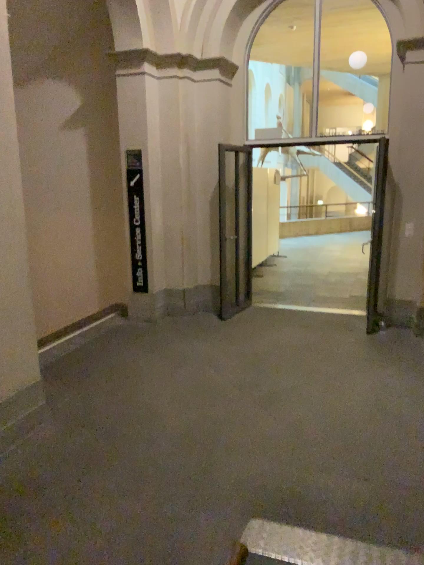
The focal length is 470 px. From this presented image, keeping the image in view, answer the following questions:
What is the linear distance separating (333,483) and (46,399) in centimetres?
229

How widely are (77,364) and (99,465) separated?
174cm

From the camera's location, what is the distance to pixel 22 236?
315 cm

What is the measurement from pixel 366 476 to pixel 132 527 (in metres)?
1.38

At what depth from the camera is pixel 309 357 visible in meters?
4.63

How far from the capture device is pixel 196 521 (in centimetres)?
244

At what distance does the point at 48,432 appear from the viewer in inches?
130

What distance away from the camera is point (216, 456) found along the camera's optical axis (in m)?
3.01

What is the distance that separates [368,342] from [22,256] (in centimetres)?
356

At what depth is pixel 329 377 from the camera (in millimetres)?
4172

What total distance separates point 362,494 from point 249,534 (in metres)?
0.73

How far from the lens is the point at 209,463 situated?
9.64 ft

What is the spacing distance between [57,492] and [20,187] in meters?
1.92

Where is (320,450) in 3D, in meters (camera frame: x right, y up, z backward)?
(0.70, -1.10, -3.07)

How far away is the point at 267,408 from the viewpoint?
3637 mm

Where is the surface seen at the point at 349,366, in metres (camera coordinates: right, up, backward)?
(1.27, -0.80, -4.39)

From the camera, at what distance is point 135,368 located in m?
4.42

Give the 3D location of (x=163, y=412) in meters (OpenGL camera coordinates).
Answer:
(-0.38, -1.00, -3.57)
